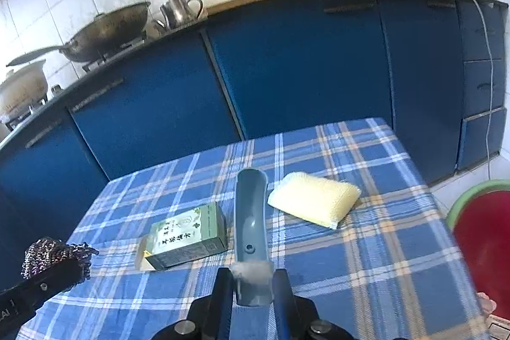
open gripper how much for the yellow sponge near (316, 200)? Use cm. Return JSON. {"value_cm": 4.6}
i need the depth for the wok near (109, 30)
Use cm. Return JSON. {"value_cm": 55.2}
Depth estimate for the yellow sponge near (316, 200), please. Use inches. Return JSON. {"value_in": 9.7}
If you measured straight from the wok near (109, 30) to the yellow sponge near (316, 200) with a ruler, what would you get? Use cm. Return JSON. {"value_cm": 75.2}
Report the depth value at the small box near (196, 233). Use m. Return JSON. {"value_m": 0.262}
